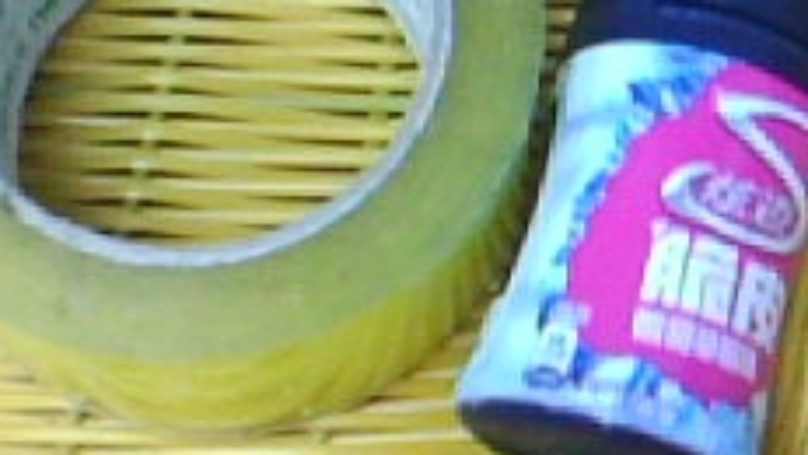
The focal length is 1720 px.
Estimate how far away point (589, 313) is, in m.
0.255
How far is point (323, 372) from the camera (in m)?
0.269
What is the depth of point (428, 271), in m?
0.257
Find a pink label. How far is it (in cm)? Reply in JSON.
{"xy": [690, 250], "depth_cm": 25.8}
